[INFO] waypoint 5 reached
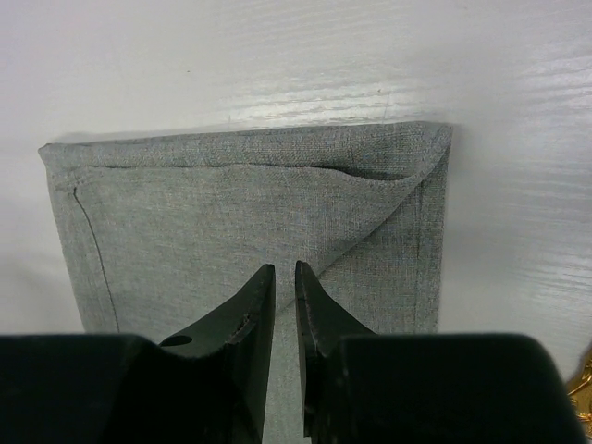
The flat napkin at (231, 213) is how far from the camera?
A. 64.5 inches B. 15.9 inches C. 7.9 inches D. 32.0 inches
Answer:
C. 7.9 inches
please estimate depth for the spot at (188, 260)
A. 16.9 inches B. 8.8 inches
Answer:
B. 8.8 inches
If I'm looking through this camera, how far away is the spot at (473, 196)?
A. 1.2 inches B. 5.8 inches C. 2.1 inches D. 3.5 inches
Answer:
B. 5.8 inches
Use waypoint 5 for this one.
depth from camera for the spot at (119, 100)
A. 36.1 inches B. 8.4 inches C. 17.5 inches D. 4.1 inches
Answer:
B. 8.4 inches
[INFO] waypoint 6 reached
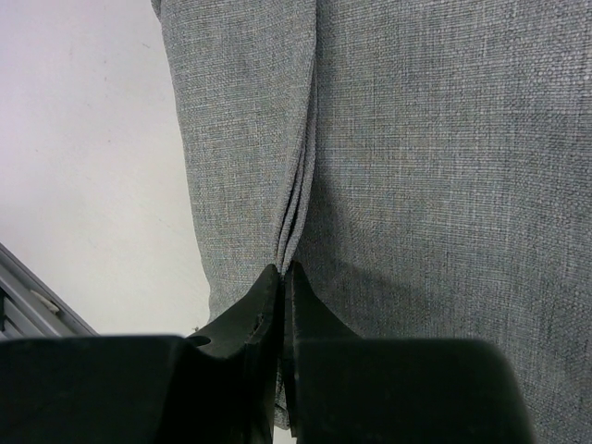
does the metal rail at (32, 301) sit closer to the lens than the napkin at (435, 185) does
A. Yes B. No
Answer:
B. No
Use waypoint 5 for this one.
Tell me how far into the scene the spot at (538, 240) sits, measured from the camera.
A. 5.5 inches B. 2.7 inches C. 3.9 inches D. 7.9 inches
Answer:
A. 5.5 inches
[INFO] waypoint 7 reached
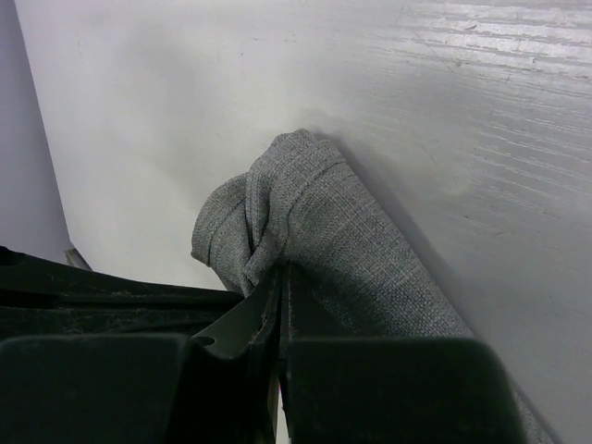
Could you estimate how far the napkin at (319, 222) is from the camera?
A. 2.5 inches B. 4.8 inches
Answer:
B. 4.8 inches
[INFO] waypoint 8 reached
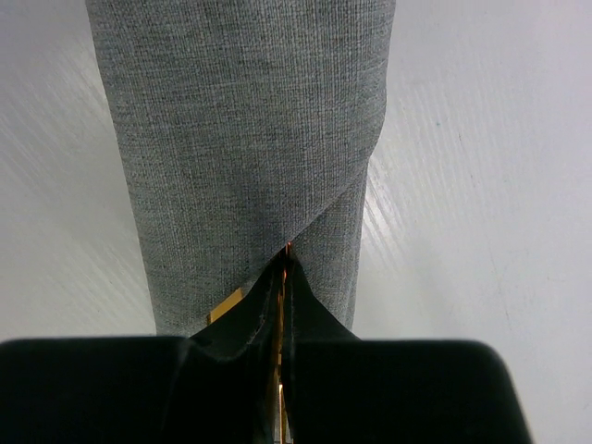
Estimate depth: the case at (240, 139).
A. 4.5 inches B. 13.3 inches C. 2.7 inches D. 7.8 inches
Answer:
A. 4.5 inches
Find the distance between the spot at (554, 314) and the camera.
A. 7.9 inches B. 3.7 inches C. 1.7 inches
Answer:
A. 7.9 inches
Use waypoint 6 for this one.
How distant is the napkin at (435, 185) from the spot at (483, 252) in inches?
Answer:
1.0 inches.
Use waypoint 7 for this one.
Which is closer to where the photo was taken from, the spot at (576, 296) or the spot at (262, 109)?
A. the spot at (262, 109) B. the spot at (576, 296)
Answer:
B. the spot at (576, 296)
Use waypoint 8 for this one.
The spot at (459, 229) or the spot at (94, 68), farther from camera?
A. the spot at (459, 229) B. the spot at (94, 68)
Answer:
A. the spot at (459, 229)
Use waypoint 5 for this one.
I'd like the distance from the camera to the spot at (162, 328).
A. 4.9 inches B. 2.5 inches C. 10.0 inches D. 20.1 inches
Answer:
C. 10.0 inches
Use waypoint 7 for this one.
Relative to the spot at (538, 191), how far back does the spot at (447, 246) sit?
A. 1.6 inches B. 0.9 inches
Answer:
B. 0.9 inches
